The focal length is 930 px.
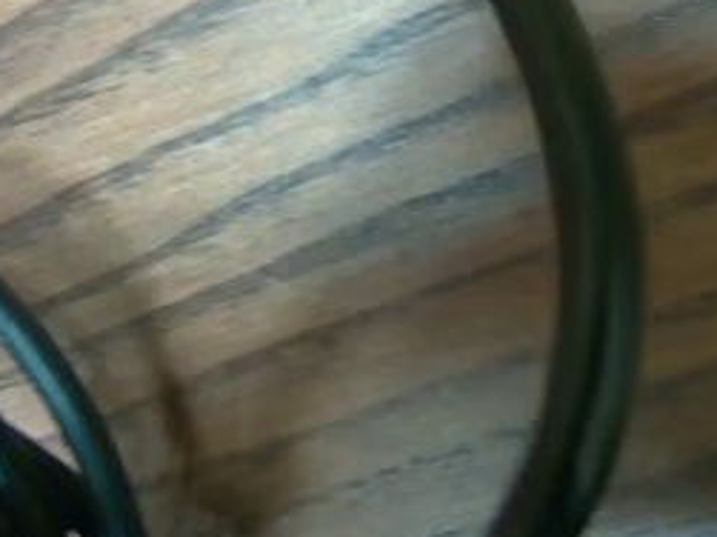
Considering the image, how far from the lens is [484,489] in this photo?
106mm

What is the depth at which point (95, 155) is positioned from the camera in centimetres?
11.0

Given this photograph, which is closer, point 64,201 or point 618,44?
point 618,44

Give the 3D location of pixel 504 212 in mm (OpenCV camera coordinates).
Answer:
(16, -6, 98)

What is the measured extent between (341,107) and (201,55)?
1.7 centimetres

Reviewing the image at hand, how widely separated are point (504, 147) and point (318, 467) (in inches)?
1.72

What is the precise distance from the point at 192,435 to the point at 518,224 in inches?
1.86

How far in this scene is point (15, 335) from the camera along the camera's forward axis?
112 millimetres

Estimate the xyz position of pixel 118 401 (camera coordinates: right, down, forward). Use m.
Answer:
(-0.028, 0.016, 0.117)

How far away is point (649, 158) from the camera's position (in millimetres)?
92

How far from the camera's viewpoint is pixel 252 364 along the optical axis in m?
0.11

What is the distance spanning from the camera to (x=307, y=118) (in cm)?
10.2

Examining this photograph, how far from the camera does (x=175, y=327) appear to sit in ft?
0.37

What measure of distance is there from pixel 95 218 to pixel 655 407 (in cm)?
6.7

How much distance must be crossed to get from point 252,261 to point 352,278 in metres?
0.01

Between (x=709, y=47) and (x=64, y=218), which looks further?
(x=64, y=218)

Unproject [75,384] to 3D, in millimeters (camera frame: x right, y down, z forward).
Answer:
(-32, 13, 113)

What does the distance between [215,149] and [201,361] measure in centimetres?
2.5

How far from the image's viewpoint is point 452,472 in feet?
0.35

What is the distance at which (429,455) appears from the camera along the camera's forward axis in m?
0.11
